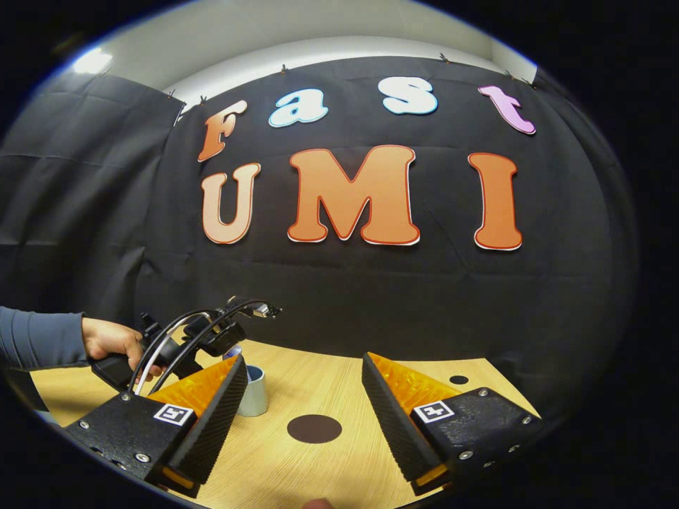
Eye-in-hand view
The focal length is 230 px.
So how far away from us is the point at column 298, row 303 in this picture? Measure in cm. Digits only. 59.9
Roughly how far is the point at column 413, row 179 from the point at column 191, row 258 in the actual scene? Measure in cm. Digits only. 78.9
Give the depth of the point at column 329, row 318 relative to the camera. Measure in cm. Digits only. 57.6
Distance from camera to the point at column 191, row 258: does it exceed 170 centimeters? no
